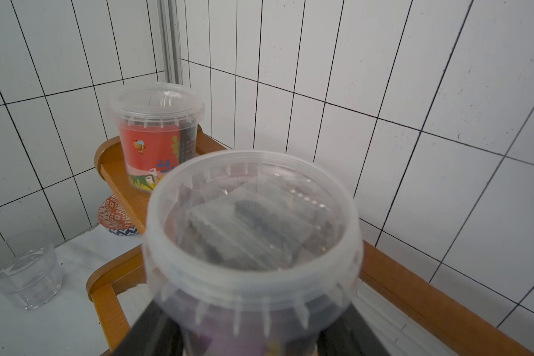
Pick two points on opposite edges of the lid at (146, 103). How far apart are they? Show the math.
True span ≈ 6.8 cm
Edges: (109, 103), (202, 103)
Span in the image = 202 - 109 = 93 px
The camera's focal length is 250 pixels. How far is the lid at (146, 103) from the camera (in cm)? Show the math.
Distance = focal length × true span / span in the image = 250 × 6.8 / 93 = 18.3 cm
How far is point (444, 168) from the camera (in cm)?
30.2
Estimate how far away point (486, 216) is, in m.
0.287
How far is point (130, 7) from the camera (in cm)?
51.5
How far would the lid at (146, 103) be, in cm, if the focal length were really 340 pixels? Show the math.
Distance = focal length × true span / span in the image = 340 × 6.8 / 93 = 24.9 cm
